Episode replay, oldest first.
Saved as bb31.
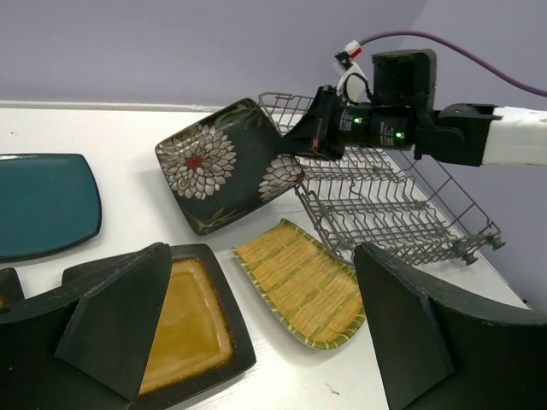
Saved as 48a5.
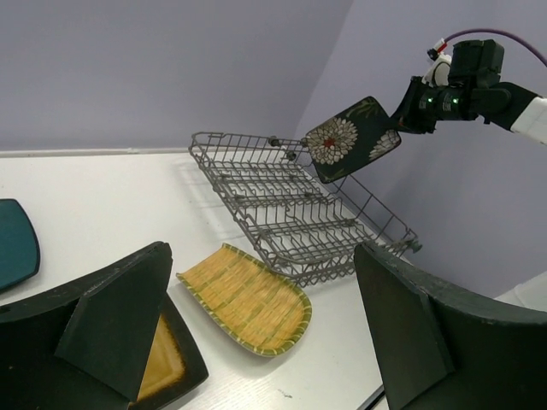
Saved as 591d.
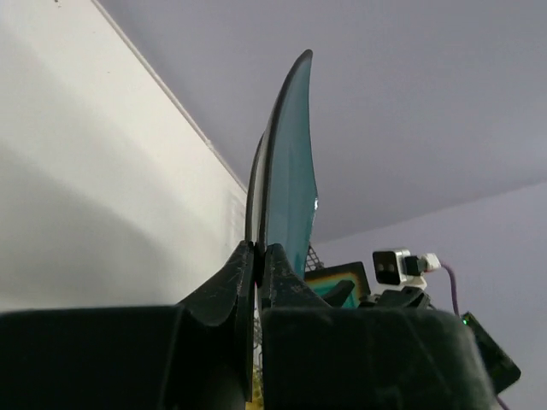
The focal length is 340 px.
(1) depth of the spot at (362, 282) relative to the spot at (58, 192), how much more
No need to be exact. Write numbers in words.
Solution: four hundred fifty-eight millimetres
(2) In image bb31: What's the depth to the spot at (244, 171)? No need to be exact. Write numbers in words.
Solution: five hundred eight millimetres
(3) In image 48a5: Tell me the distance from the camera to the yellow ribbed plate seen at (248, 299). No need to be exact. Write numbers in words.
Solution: five hundred sixty-seven millimetres
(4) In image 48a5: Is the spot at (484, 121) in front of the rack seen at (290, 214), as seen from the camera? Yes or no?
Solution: yes
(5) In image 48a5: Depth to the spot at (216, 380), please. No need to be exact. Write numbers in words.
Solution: four hundred forty-six millimetres
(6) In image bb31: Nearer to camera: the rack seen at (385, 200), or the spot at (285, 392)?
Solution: the spot at (285, 392)
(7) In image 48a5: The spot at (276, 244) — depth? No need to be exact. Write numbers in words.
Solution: seven hundred seven millimetres
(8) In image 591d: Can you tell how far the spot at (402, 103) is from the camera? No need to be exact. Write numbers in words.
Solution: six hundred eighty millimetres
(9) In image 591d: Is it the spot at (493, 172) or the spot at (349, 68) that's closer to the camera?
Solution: the spot at (349, 68)
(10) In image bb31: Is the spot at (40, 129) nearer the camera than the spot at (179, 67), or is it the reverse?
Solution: the spot at (40, 129)
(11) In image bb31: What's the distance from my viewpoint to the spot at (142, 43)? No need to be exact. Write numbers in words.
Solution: six hundred thirty-five millimetres
